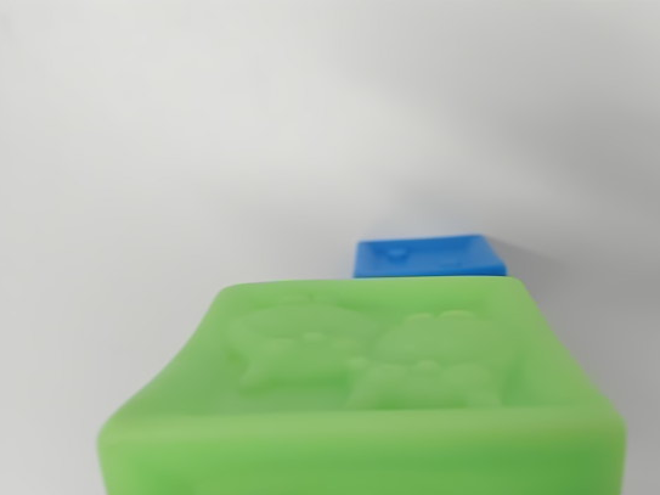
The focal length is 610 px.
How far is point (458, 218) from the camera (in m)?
0.26
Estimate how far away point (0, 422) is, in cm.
28.5
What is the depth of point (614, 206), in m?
0.26
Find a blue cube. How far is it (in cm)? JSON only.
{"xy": [461, 254], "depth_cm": 23.9}
